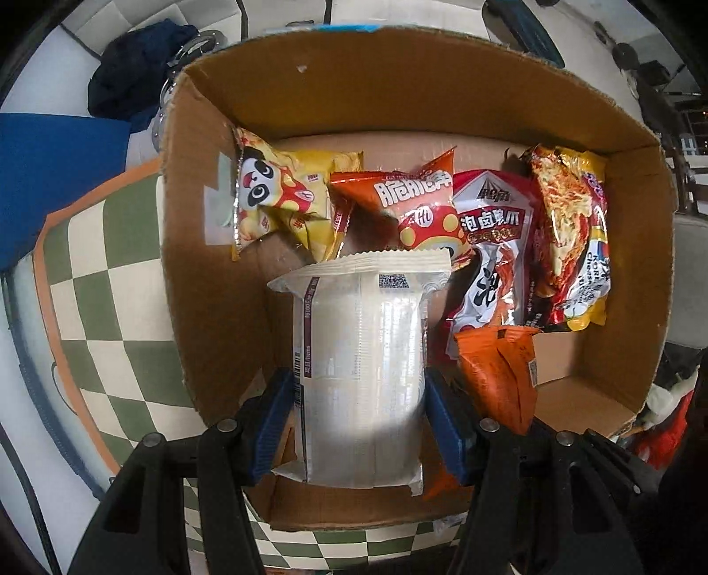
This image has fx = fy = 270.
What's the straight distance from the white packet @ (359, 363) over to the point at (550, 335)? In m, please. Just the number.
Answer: 0.234
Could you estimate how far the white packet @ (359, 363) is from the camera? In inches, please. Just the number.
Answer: 3.7
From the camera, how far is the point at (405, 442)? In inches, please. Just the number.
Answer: 3.8
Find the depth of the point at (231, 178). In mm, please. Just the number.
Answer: 133
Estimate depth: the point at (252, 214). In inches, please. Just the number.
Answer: 5.2
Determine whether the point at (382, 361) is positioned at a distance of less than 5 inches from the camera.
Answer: Yes.
